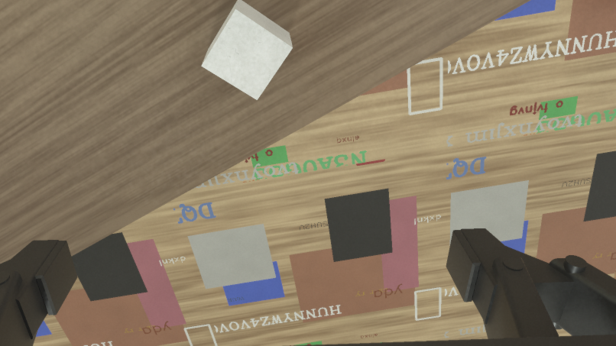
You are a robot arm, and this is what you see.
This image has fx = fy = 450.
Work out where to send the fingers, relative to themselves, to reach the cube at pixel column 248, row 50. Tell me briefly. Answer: You'd move 0.9cm to the left, 2.8cm up and 11.8cm forward.
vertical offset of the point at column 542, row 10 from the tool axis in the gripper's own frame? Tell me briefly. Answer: About 4.0cm up.
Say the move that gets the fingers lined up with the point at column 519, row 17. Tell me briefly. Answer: 14.0cm to the right and 3.6cm up, then it's aligned.
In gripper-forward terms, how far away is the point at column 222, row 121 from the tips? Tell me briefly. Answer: Still 15.0cm.
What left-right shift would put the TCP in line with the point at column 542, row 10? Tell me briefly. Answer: It's 15.2cm to the right.
